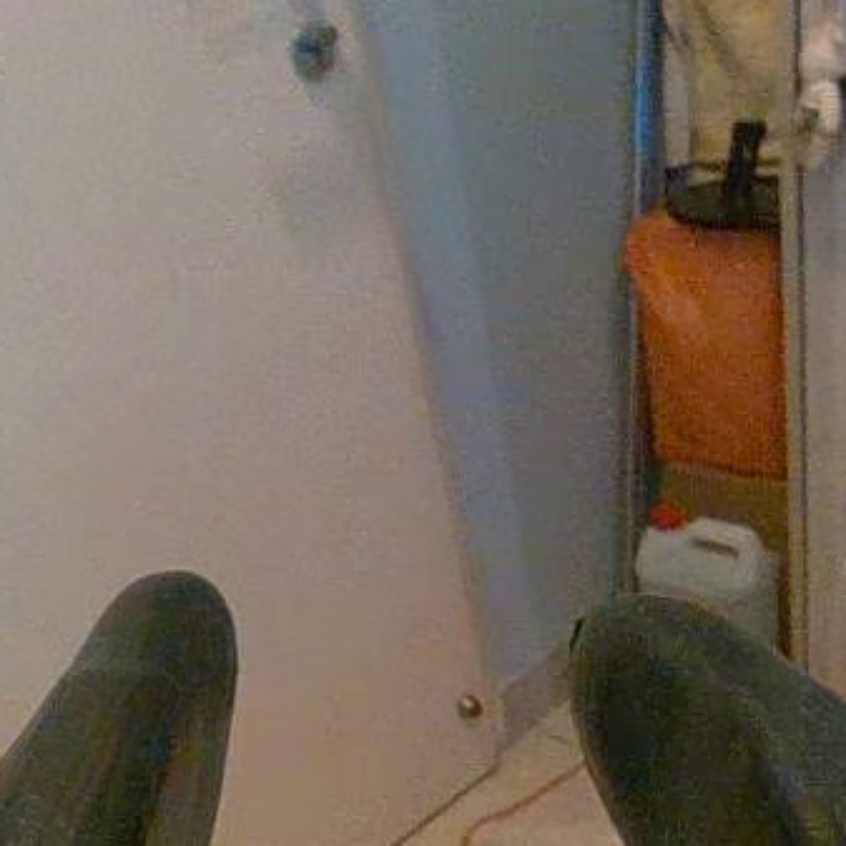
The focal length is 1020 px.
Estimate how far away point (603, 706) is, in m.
0.096
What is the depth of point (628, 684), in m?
0.090
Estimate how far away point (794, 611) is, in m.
1.148
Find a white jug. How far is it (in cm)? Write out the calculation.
Pixel: (709, 578)
Opposite edges: (644, 537), (778, 595)
Apparent size = sqrt((778 - 644)^2 + (595 - 537)^2) = 146 px
True size: about 17.2 cm
Depth = focal length * true size / apparent size = 1020 * 17.2 / 146 = 120.2 cm
